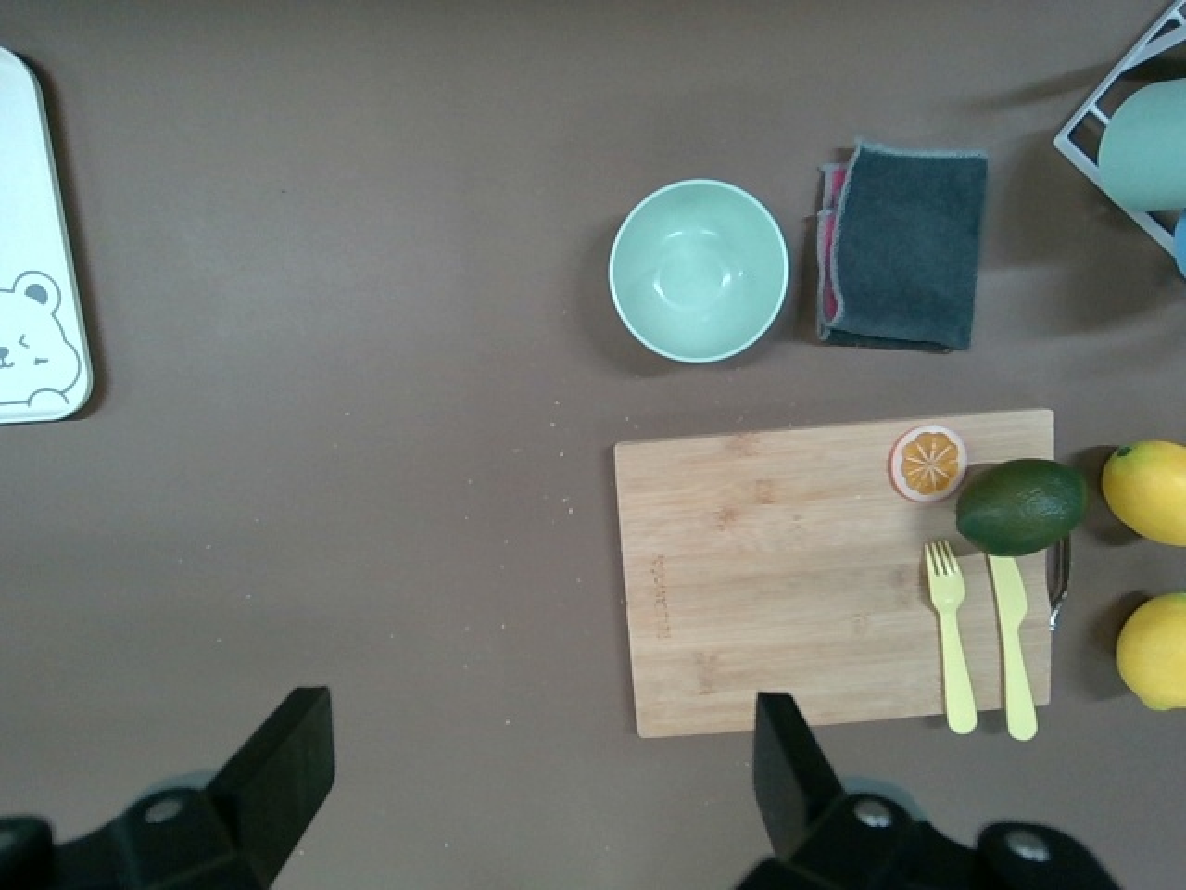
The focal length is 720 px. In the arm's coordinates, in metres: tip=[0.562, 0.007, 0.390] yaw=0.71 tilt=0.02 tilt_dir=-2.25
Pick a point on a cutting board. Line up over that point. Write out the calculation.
Cutting board: at (771, 546)
Spot straight below the gripper: (590, 465)
Error right in the image ≈ 0.137 m
Error up in the image ≈ -0.062 m
Image right, in the arm's axes = (cos(yaw), sin(yaw)) = (cos(0.71), sin(0.71)) = (0.758, 0.652)
Image up, in the arm's axes = (-sin(yaw), cos(yaw)) = (-0.652, 0.758)
Move = error right × image right + error up × image up = 0.137 × (0.758, 0.652) + (-0.062) × (-0.652, 0.758) = (0.144, 0.042) m
New position = tip + move = (0.562, 0.007) + (0.144, 0.042) = (0.706, 0.049) m
Length of the move = √(0.144² + 0.042²) = 0.150 m
Lined up to begin with (within 0.02 m)? 0.150 ≥ 0.02, so no
